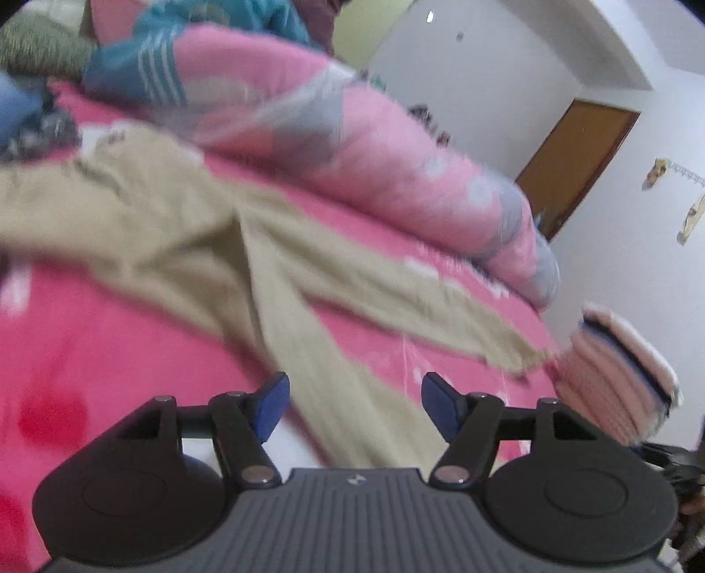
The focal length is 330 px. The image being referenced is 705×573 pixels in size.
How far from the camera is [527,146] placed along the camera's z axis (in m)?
2.408

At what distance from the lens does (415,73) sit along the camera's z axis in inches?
80.73

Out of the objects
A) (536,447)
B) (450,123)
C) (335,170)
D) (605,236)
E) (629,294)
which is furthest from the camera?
(450,123)

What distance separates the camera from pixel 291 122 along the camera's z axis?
0.521m

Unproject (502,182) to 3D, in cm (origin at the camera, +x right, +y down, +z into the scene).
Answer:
(42.4, -33.9, 84.1)

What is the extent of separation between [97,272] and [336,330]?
9.93 inches

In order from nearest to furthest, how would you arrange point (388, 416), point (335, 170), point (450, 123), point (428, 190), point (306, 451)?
point (306, 451) < point (388, 416) < point (335, 170) < point (428, 190) < point (450, 123)

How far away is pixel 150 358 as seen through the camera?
0.660 ft

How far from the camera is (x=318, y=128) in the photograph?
0.537 meters

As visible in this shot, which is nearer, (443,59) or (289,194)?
(289,194)

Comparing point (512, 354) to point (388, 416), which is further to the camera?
point (512, 354)

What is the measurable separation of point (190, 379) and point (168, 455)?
0.169 meters

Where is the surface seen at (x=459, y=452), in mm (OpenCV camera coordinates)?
(24, 36, 68)

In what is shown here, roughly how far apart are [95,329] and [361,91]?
63.9cm

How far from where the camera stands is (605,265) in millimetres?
1504

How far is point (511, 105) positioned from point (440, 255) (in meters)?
2.339

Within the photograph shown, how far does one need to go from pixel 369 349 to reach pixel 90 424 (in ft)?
0.958

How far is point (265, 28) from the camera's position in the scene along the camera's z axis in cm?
53.7

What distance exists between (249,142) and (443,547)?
630mm

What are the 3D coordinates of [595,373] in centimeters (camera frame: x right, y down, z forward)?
(52.1, 16.1, 56.1)

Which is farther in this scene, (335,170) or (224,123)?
(335,170)

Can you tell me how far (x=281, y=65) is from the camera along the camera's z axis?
0.488 meters

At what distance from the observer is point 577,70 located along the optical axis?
1.891 metres
